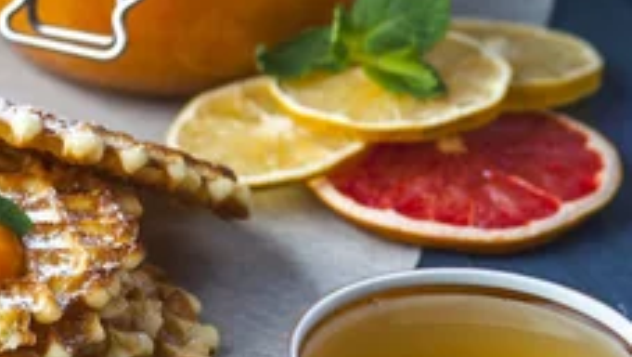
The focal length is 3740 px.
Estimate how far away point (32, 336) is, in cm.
76.6
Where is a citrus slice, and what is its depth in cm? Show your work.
Location: (405, 112)
Opposite edges: (288, 110), (510, 82)
Span in pixels = √((510 − 288)² + (110 − 82)²) = 224 px
Physical span ≈ 5.3 cm
Distance = focal length × physical span / span in pixels = 3740 × 5.3 / 224 = 88.5 cm
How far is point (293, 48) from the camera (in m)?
0.90
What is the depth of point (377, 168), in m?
0.88
